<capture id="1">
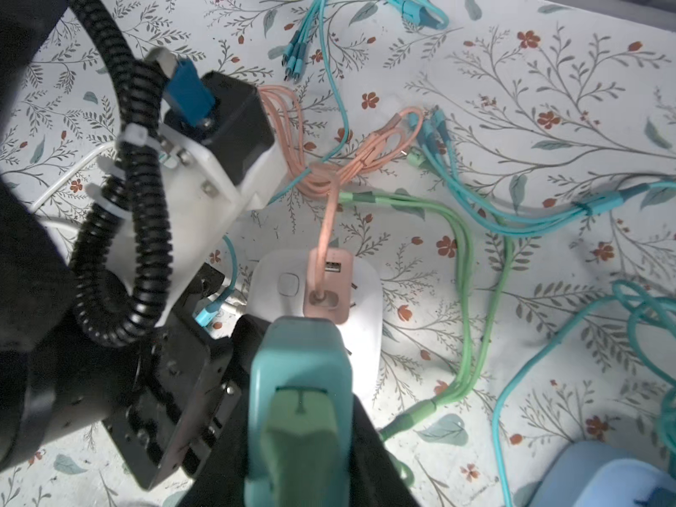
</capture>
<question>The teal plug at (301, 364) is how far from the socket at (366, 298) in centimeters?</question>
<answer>13.1 cm</answer>
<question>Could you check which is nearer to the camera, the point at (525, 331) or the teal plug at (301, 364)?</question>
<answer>the teal plug at (301, 364)</answer>
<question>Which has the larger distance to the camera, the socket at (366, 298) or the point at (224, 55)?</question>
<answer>the point at (224, 55)</answer>
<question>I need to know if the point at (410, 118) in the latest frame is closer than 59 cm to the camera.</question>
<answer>yes</answer>
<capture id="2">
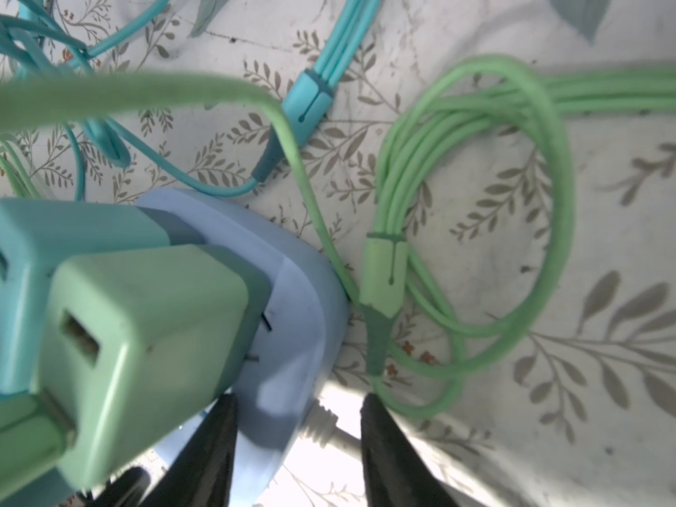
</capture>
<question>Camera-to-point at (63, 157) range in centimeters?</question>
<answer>16.2 cm</answer>
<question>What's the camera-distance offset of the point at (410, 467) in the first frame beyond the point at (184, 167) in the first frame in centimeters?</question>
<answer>10.5 cm</answer>
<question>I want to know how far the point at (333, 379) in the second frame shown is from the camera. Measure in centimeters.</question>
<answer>11.5 cm</answer>
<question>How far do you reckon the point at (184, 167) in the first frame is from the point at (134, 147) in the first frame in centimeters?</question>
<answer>2.6 cm</answer>
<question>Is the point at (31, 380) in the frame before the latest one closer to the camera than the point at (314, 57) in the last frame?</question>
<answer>yes</answer>
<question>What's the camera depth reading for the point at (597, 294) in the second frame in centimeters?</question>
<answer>8.9 cm</answer>
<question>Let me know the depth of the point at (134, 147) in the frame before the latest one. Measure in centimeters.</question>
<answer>8.0 cm</answer>
